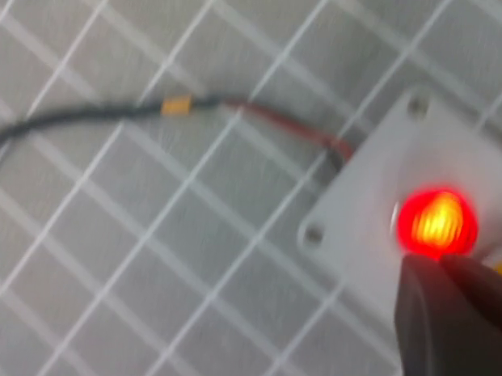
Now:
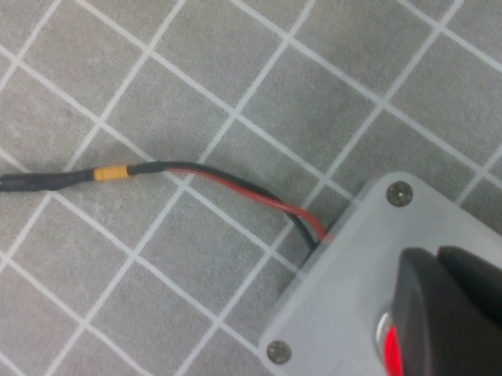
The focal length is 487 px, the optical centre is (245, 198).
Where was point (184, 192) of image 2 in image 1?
[234, 126]
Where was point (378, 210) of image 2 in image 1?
[399, 122]
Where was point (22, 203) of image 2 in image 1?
[97, 133]
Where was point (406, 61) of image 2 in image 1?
[432, 15]
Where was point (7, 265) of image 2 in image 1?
[83, 185]
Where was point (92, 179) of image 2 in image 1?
[158, 114]
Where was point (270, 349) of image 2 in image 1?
[307, 233]
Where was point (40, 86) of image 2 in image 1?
[117, 34]
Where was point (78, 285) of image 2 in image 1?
[141, 204]
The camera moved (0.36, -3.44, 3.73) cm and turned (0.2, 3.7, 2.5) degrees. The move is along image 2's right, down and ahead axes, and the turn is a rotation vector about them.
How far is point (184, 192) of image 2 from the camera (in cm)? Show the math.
In image 1: (234, 126)
Lens distortion: small
Corrected for the turn = (234, 126) rotated by (-0.2, -3.7, -2.5) degrees = (199, 129)
Parallax in y = 129 - 192 = -63 px
Pixels from centre = 129 - 198 = -69 px
Depth = (focal length * move down - pixels from centre * move ahead) / parallax = (487 * (-3.44) - (-69) * 3.73) / (-63) = (-1675.28 - (-257.37)) / (-63) = -1417.91 / (-63) = 22.5 cm
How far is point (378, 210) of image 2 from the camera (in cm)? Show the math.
In image 1: (399, 122)
Lens distortion: small
Corrected for the turn = (399, 122) rotated by (-0.2, -3.7, -2.5) degrees = (362, 119)
Parallax in y = 119 - 210 = -91 px
Pixels from centre = 119 - 198 = -79 px
Depth = (focal length * move down - pixels from centre * move ahead) / parallax = (487 * (-3.44) - (-79) * 3.73) / (-91) = (-1675.28 - (-294.67)) / (-91) = -1380.61 / (-91) = 15.2 cm
